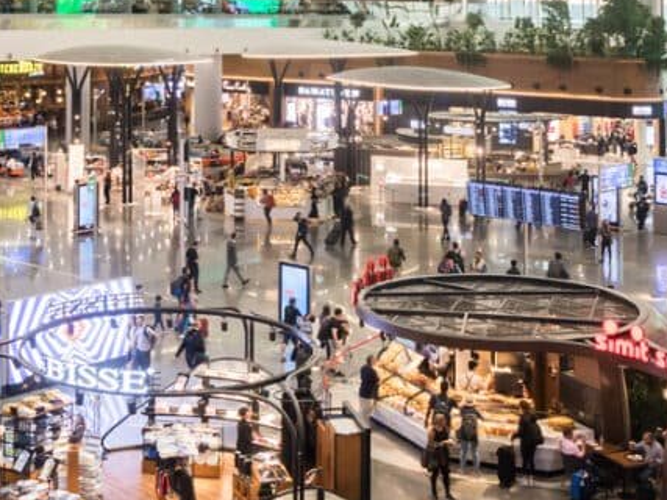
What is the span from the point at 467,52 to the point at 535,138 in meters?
5.57

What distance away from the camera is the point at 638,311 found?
16404 millimetres

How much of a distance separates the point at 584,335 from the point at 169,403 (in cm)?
539

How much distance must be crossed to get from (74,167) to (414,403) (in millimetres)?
21927

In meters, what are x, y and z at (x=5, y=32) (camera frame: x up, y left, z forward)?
(6.50, 9.74, 34.52)

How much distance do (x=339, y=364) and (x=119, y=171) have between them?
81.1ft

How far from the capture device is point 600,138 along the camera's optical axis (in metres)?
50.5

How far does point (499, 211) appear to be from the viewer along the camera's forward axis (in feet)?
91.1

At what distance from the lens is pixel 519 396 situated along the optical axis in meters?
16.9

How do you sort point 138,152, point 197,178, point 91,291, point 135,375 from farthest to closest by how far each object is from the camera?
point 138,152, point 197,178, point 91,291, point 135,375

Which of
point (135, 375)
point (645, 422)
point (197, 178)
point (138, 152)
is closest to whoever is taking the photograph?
point (135, 375)

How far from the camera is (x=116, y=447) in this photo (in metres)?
15.4

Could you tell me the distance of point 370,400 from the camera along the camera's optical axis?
17.0m

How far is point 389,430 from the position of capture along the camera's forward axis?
1659 cm

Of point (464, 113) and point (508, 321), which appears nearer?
point (508, 321)

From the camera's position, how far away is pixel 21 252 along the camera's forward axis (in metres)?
28.3

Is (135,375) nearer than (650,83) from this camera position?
Yes

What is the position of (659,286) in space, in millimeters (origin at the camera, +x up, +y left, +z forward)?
(-800, -6854, 25827)

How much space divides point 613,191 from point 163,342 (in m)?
13.9

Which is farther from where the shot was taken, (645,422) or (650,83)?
(650,83)

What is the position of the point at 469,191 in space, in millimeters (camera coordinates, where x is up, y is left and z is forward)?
(1357, -3145, 28208)

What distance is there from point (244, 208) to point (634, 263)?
10768 mm

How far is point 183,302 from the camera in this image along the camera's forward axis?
71.7 feet
